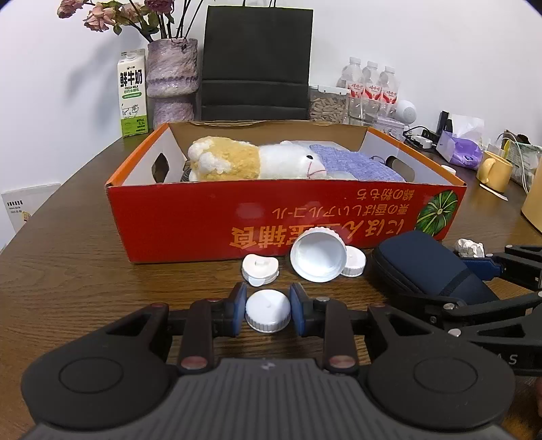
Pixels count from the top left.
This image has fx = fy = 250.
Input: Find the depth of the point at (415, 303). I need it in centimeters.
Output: 14.2 centimeters
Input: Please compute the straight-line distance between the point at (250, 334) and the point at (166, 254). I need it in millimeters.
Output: 91 millimeters
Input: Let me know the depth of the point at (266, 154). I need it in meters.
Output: 0.216 meters
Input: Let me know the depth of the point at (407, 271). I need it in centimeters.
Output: 16.1 centimeters
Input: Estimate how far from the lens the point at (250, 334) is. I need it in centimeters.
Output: 14.9 centimeters
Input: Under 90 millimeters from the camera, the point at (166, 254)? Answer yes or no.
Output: no
